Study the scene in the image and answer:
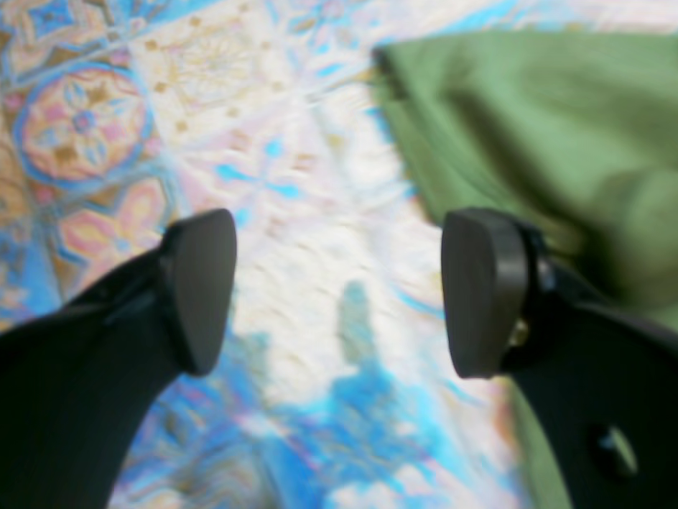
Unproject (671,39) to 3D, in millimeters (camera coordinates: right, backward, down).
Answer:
(223, -252, -144)

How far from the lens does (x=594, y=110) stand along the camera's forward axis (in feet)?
0.80

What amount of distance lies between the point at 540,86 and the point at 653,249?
0.12 m

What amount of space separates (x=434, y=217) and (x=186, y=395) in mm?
174

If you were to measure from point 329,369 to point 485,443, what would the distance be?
0.09m

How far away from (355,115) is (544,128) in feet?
0.39

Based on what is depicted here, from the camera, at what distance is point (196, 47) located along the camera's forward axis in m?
0.27

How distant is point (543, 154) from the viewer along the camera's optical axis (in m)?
0.24

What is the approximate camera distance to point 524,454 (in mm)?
203

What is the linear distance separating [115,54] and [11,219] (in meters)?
0.13

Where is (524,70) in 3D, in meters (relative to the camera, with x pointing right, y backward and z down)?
(0.122, -0.252, -0.121)

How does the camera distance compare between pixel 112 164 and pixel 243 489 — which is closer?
pixel 243 489

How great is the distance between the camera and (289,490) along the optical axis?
0.659ft

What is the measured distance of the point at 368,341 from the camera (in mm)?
218

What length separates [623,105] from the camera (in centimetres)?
24.3

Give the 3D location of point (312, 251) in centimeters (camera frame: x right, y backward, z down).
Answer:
(-1.5, -23.1, -0.2)

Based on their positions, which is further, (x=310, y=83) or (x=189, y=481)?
(x=310, y=83)

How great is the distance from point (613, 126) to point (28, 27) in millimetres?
412

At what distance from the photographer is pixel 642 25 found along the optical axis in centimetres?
25.4

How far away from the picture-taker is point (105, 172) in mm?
249
